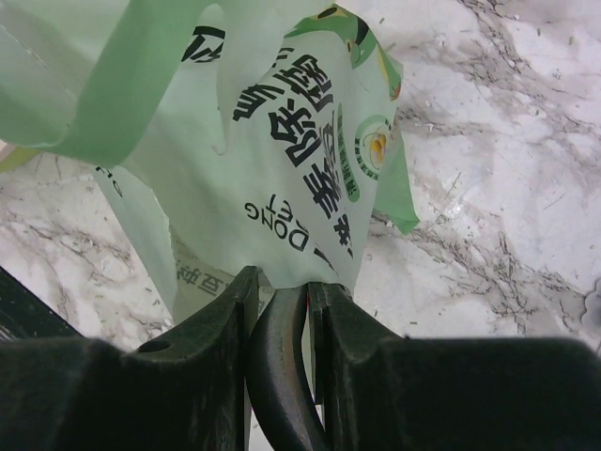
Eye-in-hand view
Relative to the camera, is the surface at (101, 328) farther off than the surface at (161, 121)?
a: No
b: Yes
b
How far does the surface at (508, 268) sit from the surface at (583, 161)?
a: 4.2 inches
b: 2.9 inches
a
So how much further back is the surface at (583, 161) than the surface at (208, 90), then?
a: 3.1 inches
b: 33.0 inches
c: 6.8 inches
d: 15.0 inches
c
